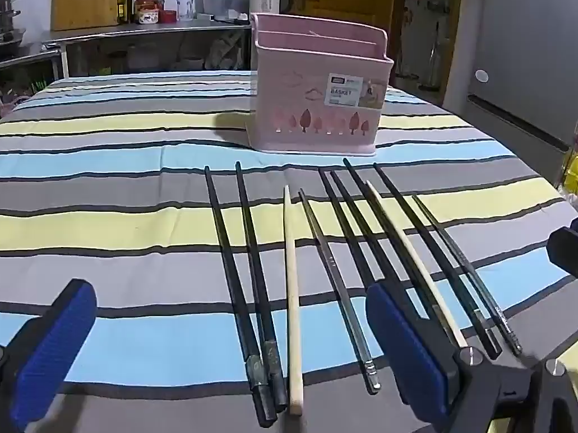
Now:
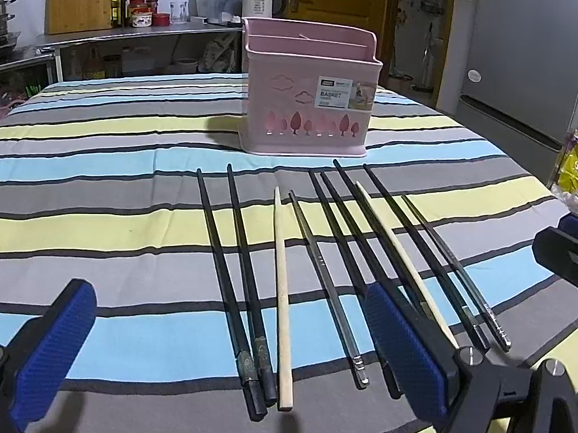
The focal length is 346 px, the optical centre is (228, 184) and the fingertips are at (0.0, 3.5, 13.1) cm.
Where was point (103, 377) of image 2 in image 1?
[107, 381]
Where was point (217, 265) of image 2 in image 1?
[225, 265]
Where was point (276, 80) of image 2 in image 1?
[285, 76]
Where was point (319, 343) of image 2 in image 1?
[330, 346]
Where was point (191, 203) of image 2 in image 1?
[199, 201]
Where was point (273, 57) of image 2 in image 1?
[282, 53]
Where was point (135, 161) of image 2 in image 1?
[141, 157]
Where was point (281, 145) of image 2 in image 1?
[289, 143]
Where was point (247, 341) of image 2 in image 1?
[257, 344]
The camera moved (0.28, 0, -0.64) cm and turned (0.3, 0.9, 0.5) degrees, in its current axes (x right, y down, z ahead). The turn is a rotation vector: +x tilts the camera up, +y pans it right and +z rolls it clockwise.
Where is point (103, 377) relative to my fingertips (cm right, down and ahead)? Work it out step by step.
Match in image 1: (107, 381)
Lens distortion: too large to triangulate
Depth by eye ≈ 14.9 cm
Right of the camera ≈ -6.4 cm
Down from the camera ≈ 9.9 cm
Offset = (right, down, depth) − fingertips = (-6.4, 9.9, 14.9) − (0.0, 3.5, 13.1) = (-6.4, 6.4, 1.8) cm
Is that point where the fingertips would close? no
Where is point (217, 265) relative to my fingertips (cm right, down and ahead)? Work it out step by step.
Match in image 1: (225, 265)
Lens distortion: small
Without the rotation = (225, 265) rotated by (-0.3, -0.9, -0.5) degrees = (220, 267)
Shift in x = 220 − 217 = 3 px, too small to triangulate
Depth by eye ≈ 22.5 cm
Right of the camera ≈ -0.8 cm
Down from the camera ≈ 5.4 cm
Offset = (right, down, depth) − fingertips = (-0.8, 5.4, 22.5) − (0.0, 3.5, 13.1) = (-0.8, 1.9, 9.4) cm
Is that point where the fingertips would close? no
